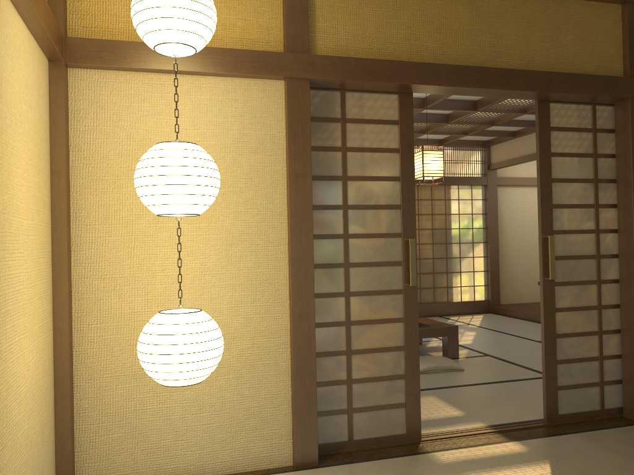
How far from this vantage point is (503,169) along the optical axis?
31.8ft

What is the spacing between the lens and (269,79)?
317cm

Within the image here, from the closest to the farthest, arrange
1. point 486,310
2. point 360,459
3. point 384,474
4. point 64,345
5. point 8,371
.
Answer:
1. point 8,371
2. point 64,345
3. point 384,474
4. point 360,459
5. point 486,310

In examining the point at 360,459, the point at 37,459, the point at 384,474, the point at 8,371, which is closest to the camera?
the point at 8,371

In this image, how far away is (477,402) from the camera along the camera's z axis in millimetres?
4264

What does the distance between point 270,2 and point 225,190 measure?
1131 millimetres

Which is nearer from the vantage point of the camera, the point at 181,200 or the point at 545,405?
the point at 181,200

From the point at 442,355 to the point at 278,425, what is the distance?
3312mm

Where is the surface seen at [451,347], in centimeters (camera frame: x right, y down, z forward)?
(144, 118, 588)

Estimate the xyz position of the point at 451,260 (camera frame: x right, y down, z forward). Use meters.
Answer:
(2.30, 0.39, 9.40)

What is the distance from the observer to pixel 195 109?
120 inches

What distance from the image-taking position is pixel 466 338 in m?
7.07

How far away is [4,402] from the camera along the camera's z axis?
6.27 ft

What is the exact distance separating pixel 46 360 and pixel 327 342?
5.10 ft

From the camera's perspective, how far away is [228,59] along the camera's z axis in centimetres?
304

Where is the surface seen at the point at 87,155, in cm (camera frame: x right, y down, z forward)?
(-121, -43, 290)

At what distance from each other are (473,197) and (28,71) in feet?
26.9

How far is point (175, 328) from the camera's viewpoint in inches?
87.3

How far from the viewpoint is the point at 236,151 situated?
10.2ft

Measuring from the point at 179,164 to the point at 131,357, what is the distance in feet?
4.17

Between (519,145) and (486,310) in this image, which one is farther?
(486,310)

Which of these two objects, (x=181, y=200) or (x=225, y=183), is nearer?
(x=181, y=200)

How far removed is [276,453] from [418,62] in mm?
2465
